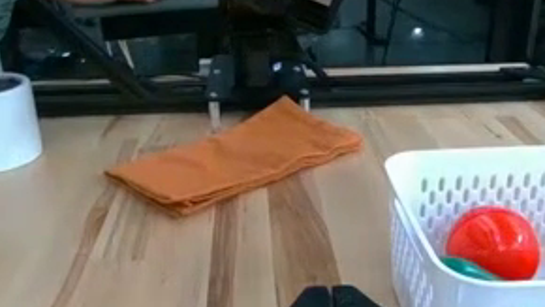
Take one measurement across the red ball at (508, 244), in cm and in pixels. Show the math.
Actual size ≈ 5.1 cm
Endpoints: (456, 222), (537, 257)
Size in pixels = sqrt((537 - 456)^2 + (257 - 222)^2) = 88 px
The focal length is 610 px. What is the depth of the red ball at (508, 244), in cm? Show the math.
Depth = focal length * actual size / size in pixels = 610 * 5.1 / 88 = 35.4 cm
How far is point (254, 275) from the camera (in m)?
0.412
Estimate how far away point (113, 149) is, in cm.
62.3
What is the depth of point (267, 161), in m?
0.572
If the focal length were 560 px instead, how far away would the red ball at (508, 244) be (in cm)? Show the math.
Depth = focal length * actual size / size in pixels = 560 * 5.1 / 88 = 32.5 cm
